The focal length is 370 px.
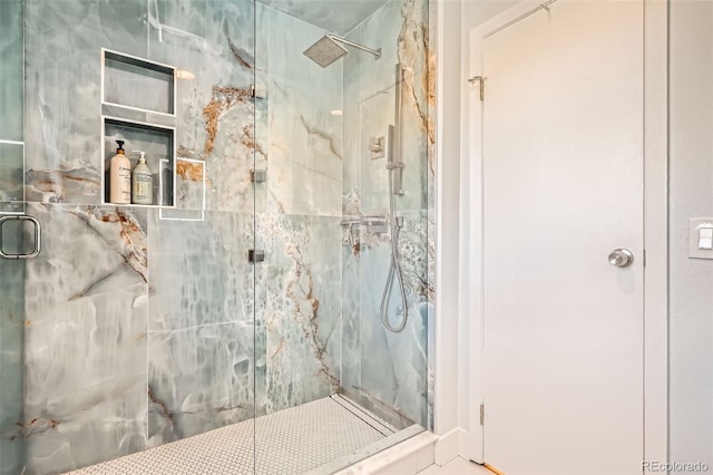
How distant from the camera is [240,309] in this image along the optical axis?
201 cm

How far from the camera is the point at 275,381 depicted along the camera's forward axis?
81.5 inches

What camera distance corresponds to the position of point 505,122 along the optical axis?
1581mm

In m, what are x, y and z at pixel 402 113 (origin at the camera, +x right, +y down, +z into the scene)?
(0.24, -0.64, 1.87)

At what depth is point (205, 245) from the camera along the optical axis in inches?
74.5

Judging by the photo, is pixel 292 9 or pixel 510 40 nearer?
pixel 510 40

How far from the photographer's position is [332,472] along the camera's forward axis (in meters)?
1.45

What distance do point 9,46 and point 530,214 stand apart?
217 centimetres

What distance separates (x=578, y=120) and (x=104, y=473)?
241cm

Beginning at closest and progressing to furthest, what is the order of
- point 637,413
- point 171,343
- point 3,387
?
1. point 637,413
2. point 3,387
3. point 171,343

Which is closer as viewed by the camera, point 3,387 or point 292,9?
point 3,387

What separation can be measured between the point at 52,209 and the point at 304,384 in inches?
58.9

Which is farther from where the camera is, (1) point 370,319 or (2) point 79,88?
(1) point 370,319

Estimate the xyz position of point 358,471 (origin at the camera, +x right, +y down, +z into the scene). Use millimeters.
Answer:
(7, 928, 1452)

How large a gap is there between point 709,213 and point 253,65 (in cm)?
204

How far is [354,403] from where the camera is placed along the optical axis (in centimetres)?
203

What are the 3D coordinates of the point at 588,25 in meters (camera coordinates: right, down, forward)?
(0.84, -0.77, 1.33)

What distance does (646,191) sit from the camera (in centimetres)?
119

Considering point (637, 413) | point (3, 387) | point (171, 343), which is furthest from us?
point (171, 343)

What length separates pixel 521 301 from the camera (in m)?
1.53

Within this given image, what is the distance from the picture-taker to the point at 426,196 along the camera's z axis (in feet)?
5.72

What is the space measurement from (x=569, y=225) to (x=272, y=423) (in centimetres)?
170

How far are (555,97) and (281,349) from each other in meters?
1.82
